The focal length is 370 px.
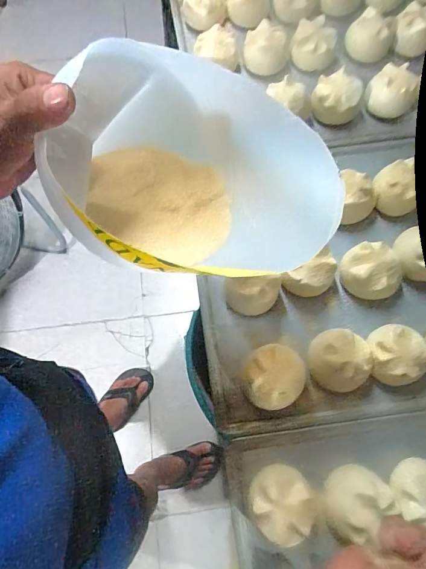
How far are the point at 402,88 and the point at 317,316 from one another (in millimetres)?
314

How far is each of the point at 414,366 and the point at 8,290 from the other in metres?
1.286

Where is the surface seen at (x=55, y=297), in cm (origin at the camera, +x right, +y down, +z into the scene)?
(-53.1, 4.4, 124.7)

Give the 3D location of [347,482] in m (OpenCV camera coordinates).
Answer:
(0.124, 0.181, 0.340)

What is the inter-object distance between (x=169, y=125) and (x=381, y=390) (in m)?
0.340

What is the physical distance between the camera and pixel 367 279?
1.308 ft

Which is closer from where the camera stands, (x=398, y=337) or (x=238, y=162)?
(x=238, y=162)

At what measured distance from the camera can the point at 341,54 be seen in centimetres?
51.4

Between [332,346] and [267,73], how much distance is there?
15.89 inches

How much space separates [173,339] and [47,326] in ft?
1.359

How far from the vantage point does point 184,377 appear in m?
1.170

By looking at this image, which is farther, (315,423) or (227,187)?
(315,423)

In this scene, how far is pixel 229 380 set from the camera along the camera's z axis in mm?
392

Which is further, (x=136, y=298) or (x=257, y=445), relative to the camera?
(x=136, y=298)

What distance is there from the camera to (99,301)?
1.226 meters

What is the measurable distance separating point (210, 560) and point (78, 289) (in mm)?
887

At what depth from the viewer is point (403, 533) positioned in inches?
10.84

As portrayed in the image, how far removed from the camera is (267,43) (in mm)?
494

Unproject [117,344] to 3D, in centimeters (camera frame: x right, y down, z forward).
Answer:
(-30.7, 19.3, 118.9)

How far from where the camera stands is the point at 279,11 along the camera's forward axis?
55.3 centimetres

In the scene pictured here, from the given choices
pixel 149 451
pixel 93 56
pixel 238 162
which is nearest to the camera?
pixel 93 56

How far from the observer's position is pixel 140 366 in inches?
46.08

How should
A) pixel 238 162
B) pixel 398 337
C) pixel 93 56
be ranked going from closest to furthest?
pixel 93 56 → pixel 238 162 → pixel 398 337
